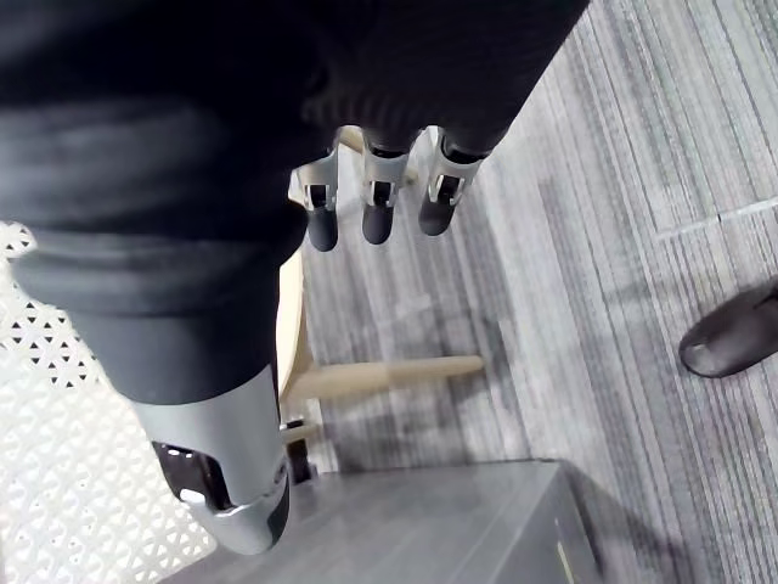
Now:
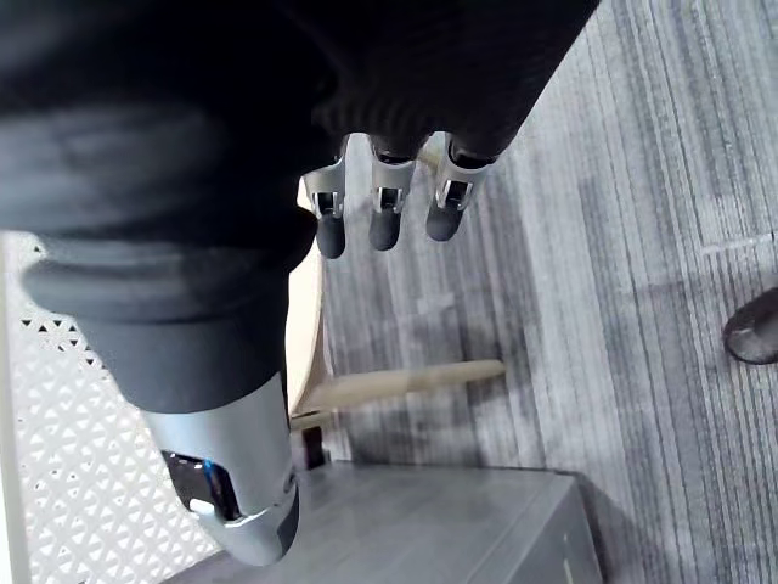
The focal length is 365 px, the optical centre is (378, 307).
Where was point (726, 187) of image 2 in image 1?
[673, 177]
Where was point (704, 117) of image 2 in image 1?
[647, 115]
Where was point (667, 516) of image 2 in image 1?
[651, 493]
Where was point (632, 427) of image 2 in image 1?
[609, 409]
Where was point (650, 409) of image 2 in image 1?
[625, 390]
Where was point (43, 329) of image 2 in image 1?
[17, 327]
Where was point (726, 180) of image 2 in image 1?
[672, 171]
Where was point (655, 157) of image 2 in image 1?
[606, 154]
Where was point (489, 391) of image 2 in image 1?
[470, 387]
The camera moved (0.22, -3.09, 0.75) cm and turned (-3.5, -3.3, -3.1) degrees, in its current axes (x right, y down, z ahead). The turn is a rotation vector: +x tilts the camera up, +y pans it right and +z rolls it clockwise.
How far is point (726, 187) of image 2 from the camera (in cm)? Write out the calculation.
Match in image 1: (673, 177)
Lens distortion: small
Corrected for the turn = (673, 177) rotated by (3.5, 3.3, 3.1) degrees = (725, 162)
Parallax in y = 162 − 187 = -25 px
Pixels from centre = 162 − 307 = -145 px
Depth = (focal length × move down − pixels from centre × move ahead) ÷ parallax = (365 × (-3.09) − (-145) × 0.75) ÷ (-25) = (-1127.85 − (-108.75)) ÷ (-25) = -1019.1 ÷ (-25) = 40.8 cm
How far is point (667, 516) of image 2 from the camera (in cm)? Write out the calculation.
Match in image 1: (651, 493)
Lens distortion: small
Corrected for the turn = (651, 493) rotated by (3.5, 3.3, 3.1) degrees = (666, 488)
Parallax in y = 488 − 516 = -28 px
Pixels from centre = 488 − 307 = 181 px
Depth = (focal length × move down − pixels from centre × move ahead) ÷ parallax = (365 × (-3.09) − 181 × 0.75) ÷ (-28) = (-1127.85 − 135.75) ÷ (-28) = -1263.6 ÷ (-28) = 45.1 cm
